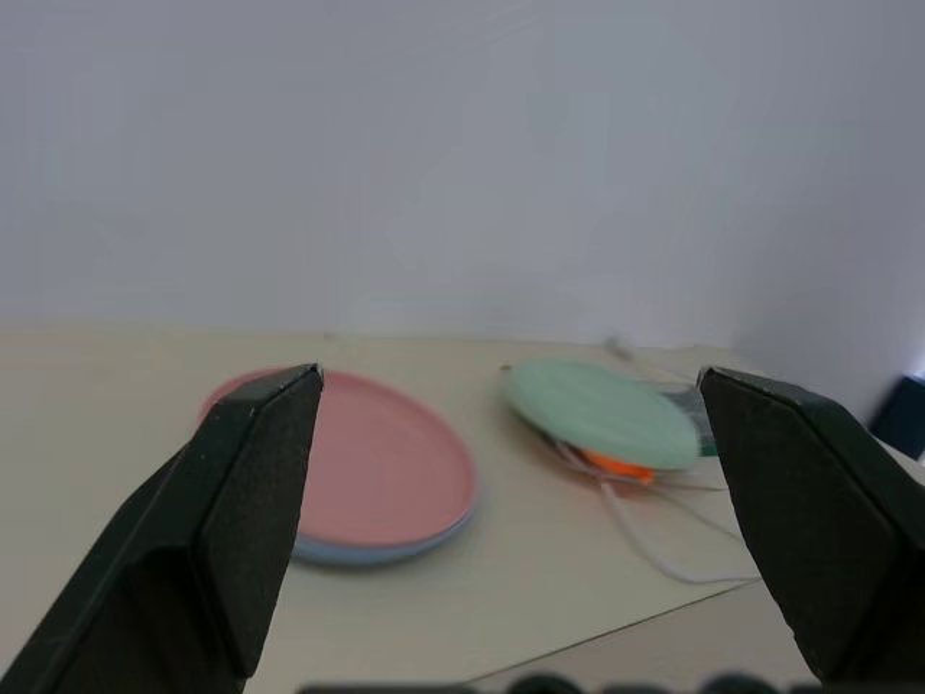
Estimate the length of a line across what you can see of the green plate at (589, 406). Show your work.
True size: about 18.4 cm
Endpoints: (507, 379), (698, 442)
Apparent size = sqrt((698 - 507)^2 + (442 - 379)^2) = 201 px
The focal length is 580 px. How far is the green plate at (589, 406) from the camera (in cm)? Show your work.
Distance from the camera = focal length * true size / apparent size = 580 * 18.4 / 201 = 53.1 cm
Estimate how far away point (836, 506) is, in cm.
6.8
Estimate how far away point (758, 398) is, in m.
0.084
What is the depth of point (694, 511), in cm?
49.4
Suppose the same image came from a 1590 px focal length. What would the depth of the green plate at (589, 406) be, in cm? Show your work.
Distance from the camera = focal length * true size / apparent size = 1590 * 18.4 / 201 = 145.6 cm
